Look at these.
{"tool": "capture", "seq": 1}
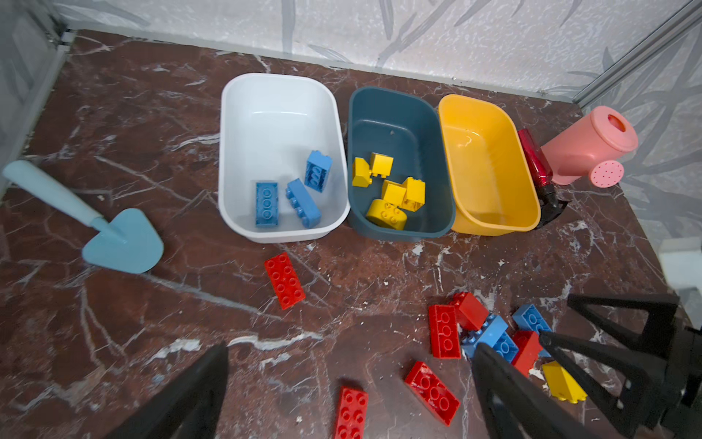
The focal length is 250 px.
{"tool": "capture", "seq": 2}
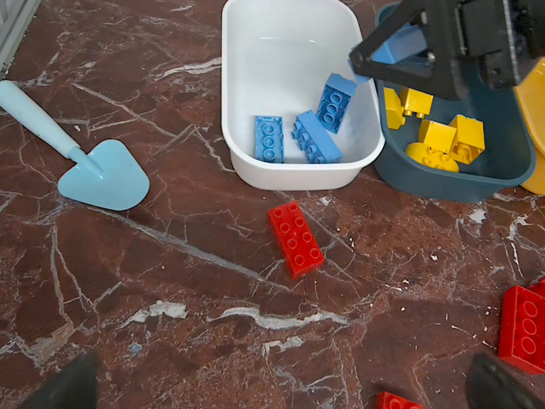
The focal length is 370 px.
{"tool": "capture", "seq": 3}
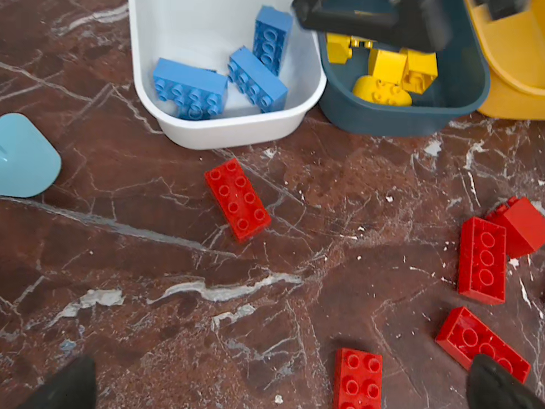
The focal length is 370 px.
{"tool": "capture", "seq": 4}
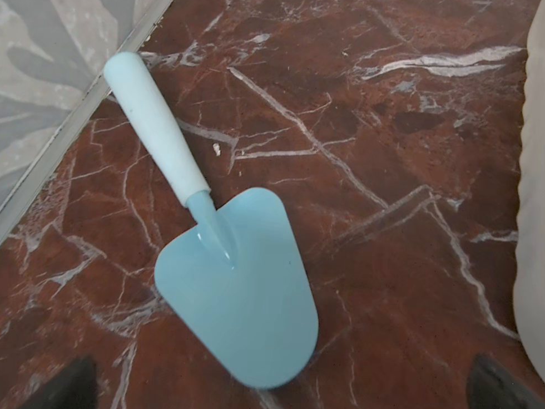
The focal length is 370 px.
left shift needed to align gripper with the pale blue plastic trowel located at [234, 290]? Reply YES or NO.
YES
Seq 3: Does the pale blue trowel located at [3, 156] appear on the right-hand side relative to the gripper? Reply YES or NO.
NO
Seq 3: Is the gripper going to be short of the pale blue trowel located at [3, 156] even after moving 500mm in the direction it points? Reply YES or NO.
NO
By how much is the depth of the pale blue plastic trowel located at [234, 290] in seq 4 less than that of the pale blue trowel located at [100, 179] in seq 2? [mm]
197mm
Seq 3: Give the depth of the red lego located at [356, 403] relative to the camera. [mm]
~273mm
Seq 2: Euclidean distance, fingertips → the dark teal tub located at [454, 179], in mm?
~316mm
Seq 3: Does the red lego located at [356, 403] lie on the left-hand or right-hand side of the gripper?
right
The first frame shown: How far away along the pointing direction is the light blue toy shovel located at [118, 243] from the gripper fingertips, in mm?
~201mm
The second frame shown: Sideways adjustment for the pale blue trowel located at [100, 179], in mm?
left: 177mm
